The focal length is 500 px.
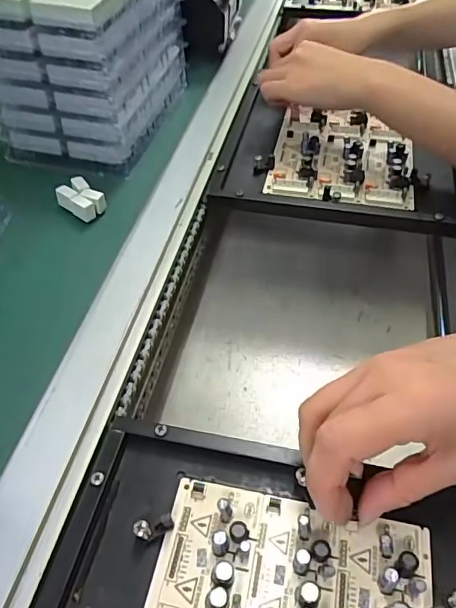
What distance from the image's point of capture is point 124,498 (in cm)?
27.6

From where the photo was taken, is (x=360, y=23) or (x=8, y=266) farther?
(x=360, y=23)

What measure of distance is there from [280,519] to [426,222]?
274mm

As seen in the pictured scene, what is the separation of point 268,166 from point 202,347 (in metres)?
0.18

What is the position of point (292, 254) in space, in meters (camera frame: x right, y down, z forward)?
(0.073, -0.056, 0.566)

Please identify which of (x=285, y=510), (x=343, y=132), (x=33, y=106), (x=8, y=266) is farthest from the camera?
(x=343, y=132)

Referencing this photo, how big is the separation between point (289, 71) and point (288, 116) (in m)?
0.08

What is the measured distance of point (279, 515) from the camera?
268 millimetres

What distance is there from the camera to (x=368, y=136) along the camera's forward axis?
50.6 centimetres

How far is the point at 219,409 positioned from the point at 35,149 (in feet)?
0.97

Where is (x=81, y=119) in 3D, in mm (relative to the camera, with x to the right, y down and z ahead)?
(-129, -162, 442)

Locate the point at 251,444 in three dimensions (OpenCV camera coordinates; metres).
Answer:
(0.014, 0.081, 0.284)

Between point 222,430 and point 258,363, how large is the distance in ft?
0.24

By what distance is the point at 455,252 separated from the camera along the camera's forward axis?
0.46 metres

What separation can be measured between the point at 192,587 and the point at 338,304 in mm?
322

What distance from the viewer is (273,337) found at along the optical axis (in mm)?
492

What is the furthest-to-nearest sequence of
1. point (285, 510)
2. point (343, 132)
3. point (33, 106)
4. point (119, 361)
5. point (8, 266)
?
point (343, 132)
point (33, 106)
point (8, 266)
point (119, 361)
point (285, 510)

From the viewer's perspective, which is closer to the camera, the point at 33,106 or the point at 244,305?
the point at 33,106

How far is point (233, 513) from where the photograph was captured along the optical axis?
0.884 feet

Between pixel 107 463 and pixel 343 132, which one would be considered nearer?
pixel 107 463

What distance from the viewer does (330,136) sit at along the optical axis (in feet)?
1.67

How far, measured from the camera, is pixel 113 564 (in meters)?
0.25

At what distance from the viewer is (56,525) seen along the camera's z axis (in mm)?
263
